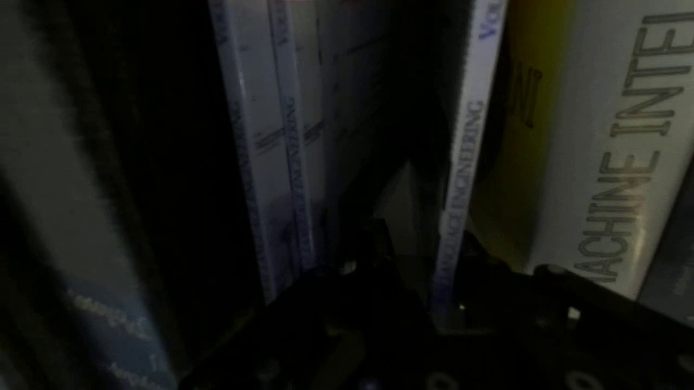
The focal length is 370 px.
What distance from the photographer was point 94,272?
0.289 feet

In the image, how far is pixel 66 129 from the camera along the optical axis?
0.07 meters

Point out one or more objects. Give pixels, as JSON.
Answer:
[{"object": "thin white book", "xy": [464, 157]}]

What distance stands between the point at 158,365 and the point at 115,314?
19 millimetres

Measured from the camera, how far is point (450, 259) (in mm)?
109

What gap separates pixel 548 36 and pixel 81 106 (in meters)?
0.12

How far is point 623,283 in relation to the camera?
0.437 feet

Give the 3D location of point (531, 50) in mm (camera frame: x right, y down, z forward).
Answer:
(60, -45, 117)

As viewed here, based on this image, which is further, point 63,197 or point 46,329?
point 46,329

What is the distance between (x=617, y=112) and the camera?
0.355 ft

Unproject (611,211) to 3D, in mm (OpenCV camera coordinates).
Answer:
(89, 6, 122)

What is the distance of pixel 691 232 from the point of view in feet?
0.39

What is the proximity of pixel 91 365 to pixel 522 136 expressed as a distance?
16.0 cm

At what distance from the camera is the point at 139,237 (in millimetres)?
81

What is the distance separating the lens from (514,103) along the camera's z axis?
0.13 m

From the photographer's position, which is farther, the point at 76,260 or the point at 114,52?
the point at 76,260

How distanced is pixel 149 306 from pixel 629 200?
144 millimetres

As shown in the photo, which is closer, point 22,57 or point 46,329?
point 22,57
